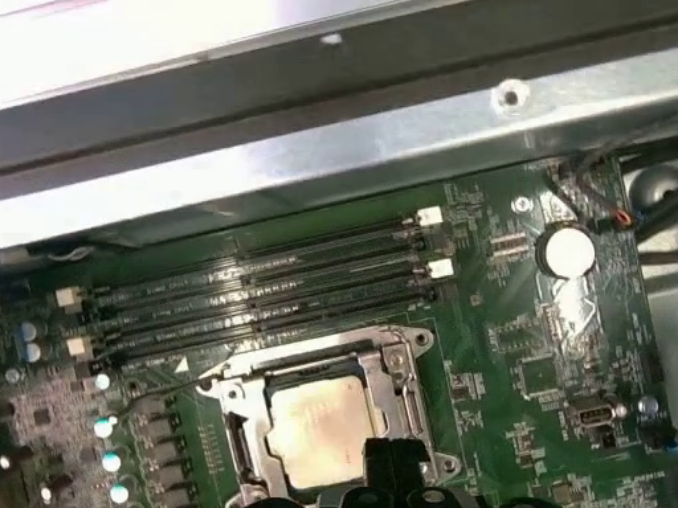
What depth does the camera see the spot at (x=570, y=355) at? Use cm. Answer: 21.9
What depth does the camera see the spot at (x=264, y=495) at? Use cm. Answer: 22.1
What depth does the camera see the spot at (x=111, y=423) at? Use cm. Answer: 22.6
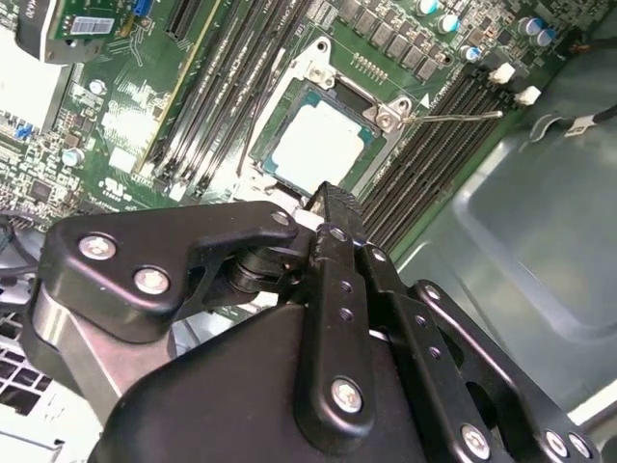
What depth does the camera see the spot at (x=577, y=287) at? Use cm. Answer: 14.8
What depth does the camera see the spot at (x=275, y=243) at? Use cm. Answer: 11.0
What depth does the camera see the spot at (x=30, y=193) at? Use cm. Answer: 23.6
